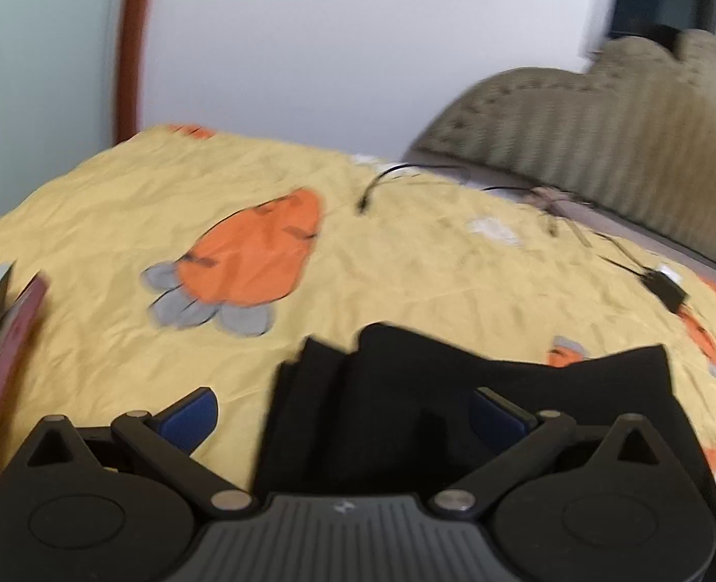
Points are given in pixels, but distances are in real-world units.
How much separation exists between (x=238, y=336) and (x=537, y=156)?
0.940 m

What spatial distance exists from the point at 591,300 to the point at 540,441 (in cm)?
35.4

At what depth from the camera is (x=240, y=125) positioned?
889 millimetres

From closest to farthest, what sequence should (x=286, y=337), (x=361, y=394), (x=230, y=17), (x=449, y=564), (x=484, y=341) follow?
(x=449, y=564) < (x=361, y=394) < (x=286, y=337) < (x=484, y=341) < (x=230, y=17)

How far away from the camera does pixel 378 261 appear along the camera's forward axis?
12.71 inches

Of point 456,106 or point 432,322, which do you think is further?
point 456,106

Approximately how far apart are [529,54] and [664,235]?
0.787 m

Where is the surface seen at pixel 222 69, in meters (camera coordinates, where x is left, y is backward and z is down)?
(0.333, -0.795, -0.556)

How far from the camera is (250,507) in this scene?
0.191ft

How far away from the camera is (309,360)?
0.187m

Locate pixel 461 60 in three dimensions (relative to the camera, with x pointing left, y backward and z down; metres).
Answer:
(-0.260, -0.792, -0.567)

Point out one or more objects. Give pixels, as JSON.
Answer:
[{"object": "black pants", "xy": [406, 383]}]

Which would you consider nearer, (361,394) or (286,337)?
(361,394)

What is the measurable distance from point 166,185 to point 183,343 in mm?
223

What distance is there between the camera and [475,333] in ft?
0.901

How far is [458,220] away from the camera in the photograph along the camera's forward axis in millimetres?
447

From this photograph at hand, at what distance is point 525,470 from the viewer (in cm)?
6.9

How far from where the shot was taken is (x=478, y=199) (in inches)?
20.96
